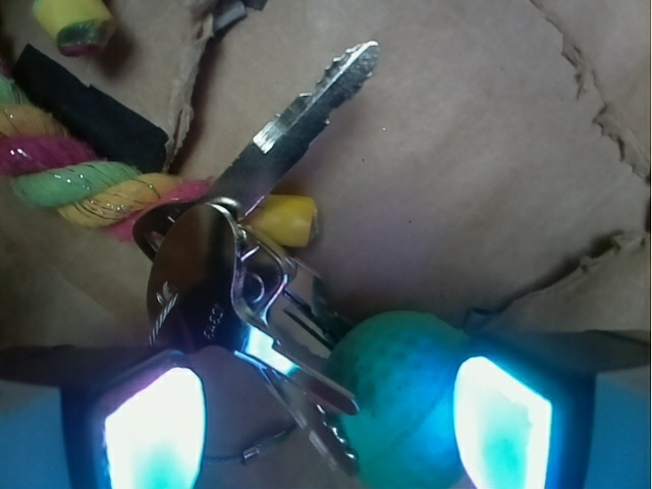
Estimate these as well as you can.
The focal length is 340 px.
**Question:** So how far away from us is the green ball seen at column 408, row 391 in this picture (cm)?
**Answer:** Approximately 6.5 centimetres.

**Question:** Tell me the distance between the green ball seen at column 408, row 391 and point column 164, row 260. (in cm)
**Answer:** Somewhere around 5.8 centimetres.

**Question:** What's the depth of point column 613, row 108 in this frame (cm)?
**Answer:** Estimated at 7.1 centimetres.

